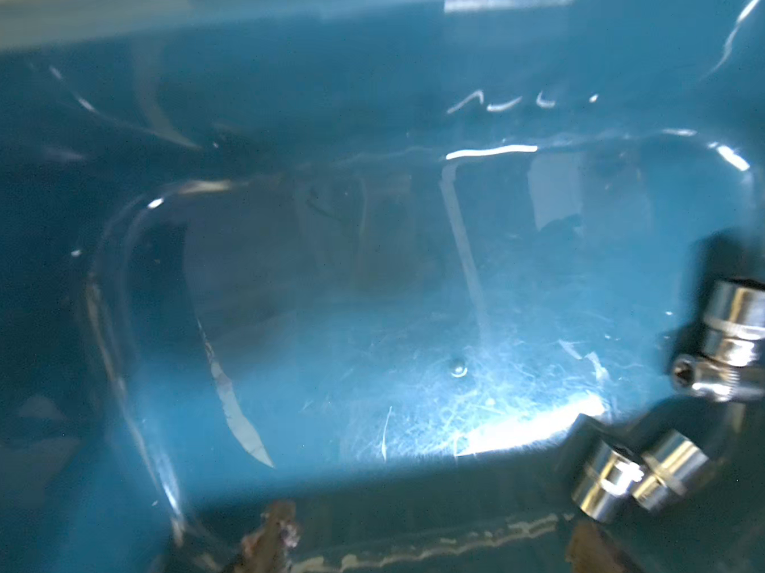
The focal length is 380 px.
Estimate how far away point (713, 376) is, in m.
0.130
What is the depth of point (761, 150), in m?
0.121
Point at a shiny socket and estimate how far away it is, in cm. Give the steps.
Location: (610, 471)
Edge pixels: (583, 511), (623, 455)
Size in pixels = sqrt((623 - 583)^2 + (511 - 455)^2) = 69 px
True size ≈ 2.6 cm
Depth = focal length * true size / size in pixels = 380 * 2.6 / 69 = 14.3 cm
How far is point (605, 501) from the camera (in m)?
0.142
